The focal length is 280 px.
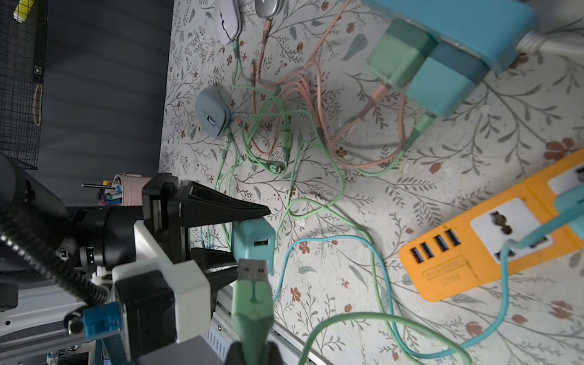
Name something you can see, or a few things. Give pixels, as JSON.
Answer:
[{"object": "green plug", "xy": [251, 296]}]

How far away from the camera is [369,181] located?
1.063 feet

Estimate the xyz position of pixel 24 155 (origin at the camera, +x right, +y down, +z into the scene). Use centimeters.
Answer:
(-58.7, -5.6, 55.3)

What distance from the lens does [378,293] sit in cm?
30.6

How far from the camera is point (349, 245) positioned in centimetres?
33.5

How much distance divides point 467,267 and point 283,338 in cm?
26.4

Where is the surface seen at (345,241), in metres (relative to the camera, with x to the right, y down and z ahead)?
(0.060, 0.065, 0.338)

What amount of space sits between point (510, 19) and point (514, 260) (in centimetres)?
15.3

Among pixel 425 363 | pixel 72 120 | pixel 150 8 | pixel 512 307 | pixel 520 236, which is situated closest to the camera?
pixel 520 236

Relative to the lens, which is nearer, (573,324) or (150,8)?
(573,324)

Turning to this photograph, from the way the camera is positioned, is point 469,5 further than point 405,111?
No

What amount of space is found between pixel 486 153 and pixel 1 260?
34.2cm

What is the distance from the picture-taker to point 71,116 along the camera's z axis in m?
0.618

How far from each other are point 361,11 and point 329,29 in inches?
1.68

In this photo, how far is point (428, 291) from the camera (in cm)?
24.9

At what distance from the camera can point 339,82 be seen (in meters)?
0.360

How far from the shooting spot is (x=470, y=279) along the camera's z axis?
0.755 ft

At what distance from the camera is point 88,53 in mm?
628
